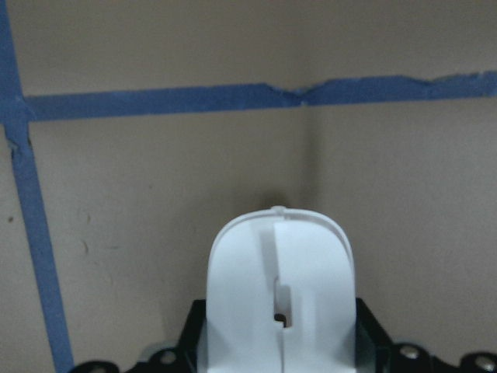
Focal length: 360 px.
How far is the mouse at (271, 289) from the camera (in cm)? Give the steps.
Physical size ≈ 5.8 cm
Edges: (206, 289), (355, 289)
Size in the image = 355 - 206 = 149 px
Distance = focal length × physical size / size in the image = 360 × 5.8 / 149 = 14.0 cm
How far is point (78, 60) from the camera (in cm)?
14.1
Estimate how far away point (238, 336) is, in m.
0.141
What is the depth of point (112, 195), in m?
0.154
